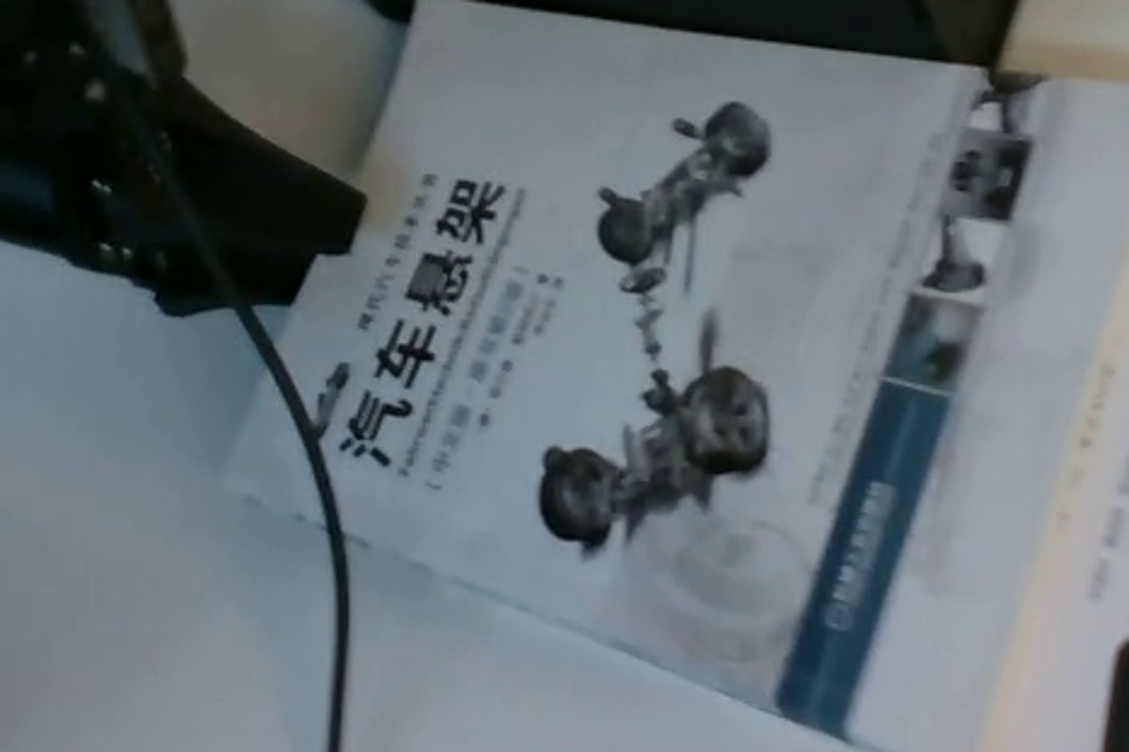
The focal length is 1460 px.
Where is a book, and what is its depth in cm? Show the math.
Position in the image: (702, 346)
Endpoints: (597, 636), (799, 48)
Size in pixels = sqrt((799 - 597)^2 + (636 - 48)^2) = 622 px
Actual size: about 19.3 cm
Distance from the camera = focal length * actual size / size in pixels = 1460 * 19.3 / 622 = 45.3 cm
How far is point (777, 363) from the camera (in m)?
0.43
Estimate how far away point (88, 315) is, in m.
0.60
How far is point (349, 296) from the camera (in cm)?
51.0
